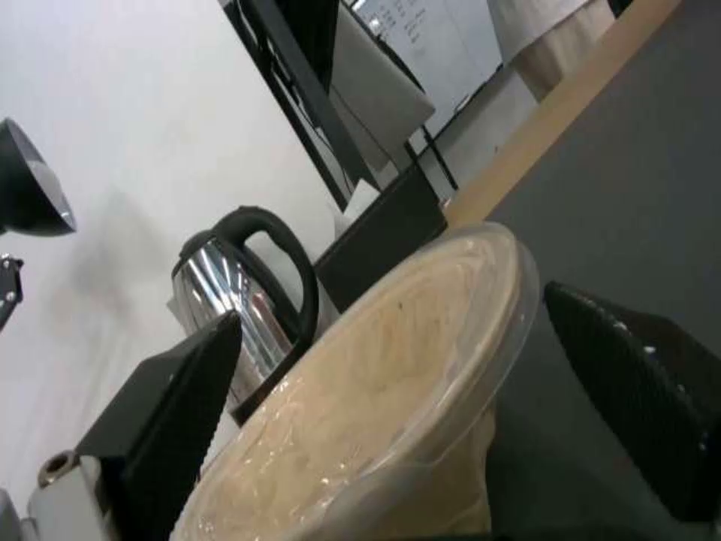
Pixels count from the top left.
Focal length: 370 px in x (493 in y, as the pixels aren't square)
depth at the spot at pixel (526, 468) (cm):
15.2
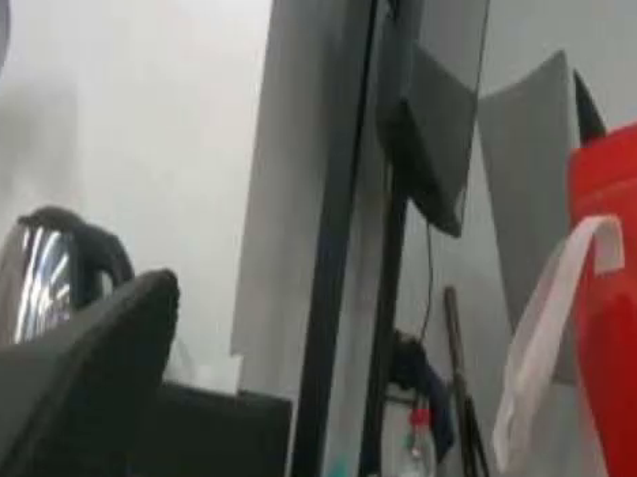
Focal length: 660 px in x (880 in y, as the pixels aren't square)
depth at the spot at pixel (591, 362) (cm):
36.4
